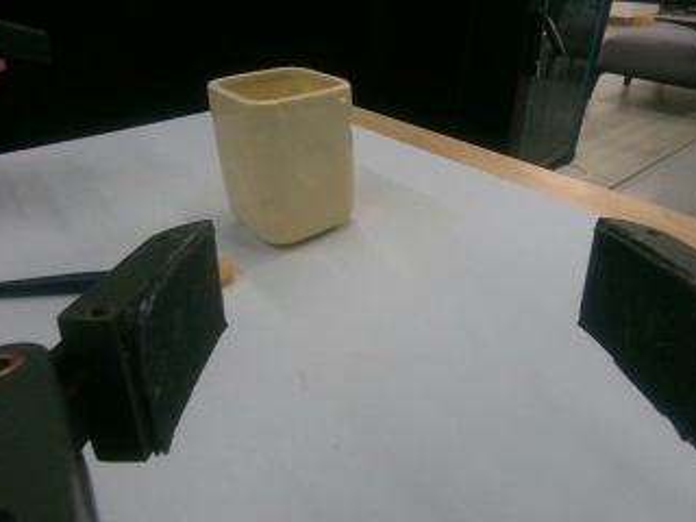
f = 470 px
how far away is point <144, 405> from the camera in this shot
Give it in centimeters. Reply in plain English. The z-distance from the camera to point <144, 405> is 7.5 centimeters.
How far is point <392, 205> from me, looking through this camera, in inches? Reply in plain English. Along the camera's viewing axis, point <392, 205> is 16.5 inches out.
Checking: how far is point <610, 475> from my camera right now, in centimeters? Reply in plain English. In this image, the depth of point <610, 475> is roughly 19.8 centimeters.
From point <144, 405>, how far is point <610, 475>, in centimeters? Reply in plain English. In the real scene, point <144, 405> and point <610, 475> are separated by 20.3 centimeters, point to point.
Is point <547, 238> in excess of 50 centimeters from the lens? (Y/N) N
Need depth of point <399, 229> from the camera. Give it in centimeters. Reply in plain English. The depth of point <399, 229> is 38.2 centimeters.
